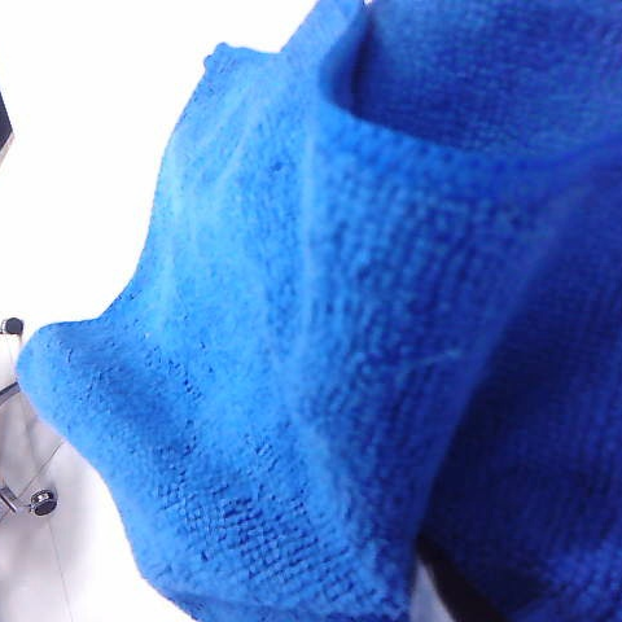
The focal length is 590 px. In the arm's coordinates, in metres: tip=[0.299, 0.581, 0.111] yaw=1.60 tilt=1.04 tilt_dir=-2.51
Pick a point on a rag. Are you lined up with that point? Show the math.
Rag: at (341, 325)
Going straight down, the gripper lands at: (310, 525)
Gap right in the image ~ 0.022 m
Gap up in the image ~ 0.034 m
Image right, in the arm's axes = (cos(yaw), sin(yaw)) = (cos(1.60), sin(1.60)) = (-0.029, 1.000)
Image up, in the arm's axes = (-sin(yaw), cos(yaw)) = (-1.000, -0.029)
Move = gap right * image right + gap up * image up = 0.022 * (-0.029, 1.000) + 0.034 * (-1.000, -0.029) = (-0.035, 0.021) m
Goal = tip + move = (0.299, 0.581) + (-0.035, 0.021) = (0.264, 0.602) m
Distance to move = sqrt((-0.035)**2 + 0.021**2) = 0.041 m
Lined up (within 0.02 m)? 0.041 >= 0.02, so no
